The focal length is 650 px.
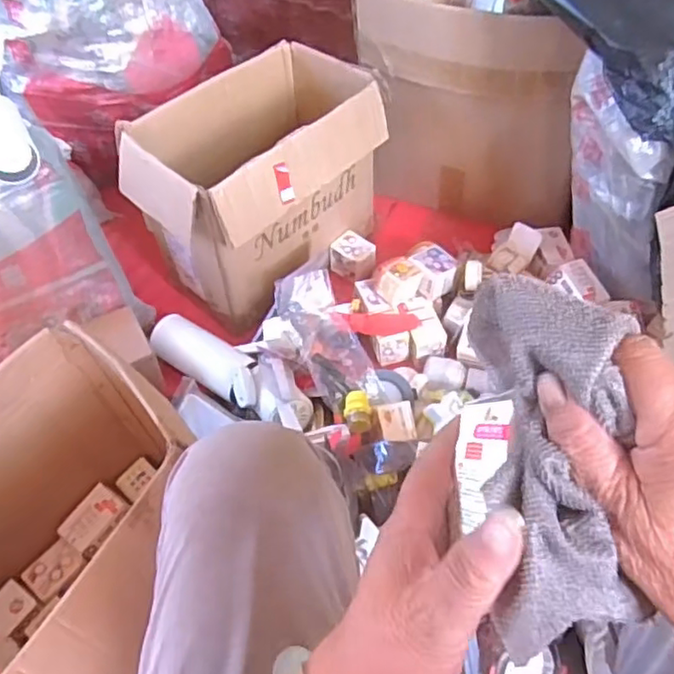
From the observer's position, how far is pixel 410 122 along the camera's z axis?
1156mm

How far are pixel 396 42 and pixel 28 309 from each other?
725 millimetres

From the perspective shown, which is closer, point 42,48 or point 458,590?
point 458,590

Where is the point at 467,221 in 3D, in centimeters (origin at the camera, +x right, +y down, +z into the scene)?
(25.8, -22.8, 127.7)

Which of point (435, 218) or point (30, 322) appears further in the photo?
point (435, 218)

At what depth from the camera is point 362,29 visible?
3.458ft

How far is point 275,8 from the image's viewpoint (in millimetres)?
1553

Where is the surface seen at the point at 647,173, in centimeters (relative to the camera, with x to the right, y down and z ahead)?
(41.5, -21.9, 86.5)

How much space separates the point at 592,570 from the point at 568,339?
90 millimetres

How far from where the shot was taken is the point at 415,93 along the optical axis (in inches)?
43.44

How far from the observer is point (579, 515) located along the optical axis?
0.246 meters

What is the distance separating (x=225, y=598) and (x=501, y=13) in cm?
90.5

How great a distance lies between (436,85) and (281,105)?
0.289 m

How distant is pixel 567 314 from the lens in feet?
0.817

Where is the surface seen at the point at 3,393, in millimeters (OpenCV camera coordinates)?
(-345, 59, 669)

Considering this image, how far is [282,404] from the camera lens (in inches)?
35.57

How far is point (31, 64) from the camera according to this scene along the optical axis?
3.761ft

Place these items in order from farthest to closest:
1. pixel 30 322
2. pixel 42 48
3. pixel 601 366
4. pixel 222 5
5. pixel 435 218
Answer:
pixel 222 5
pixel 435 218
pixel 42 48
pixel 30 322
pixel 601 366

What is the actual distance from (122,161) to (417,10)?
504mm

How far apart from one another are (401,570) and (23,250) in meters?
0.930

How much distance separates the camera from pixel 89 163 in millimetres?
1312

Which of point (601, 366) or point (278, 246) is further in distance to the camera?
point (278, 246)

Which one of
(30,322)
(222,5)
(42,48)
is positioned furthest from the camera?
(222,5)
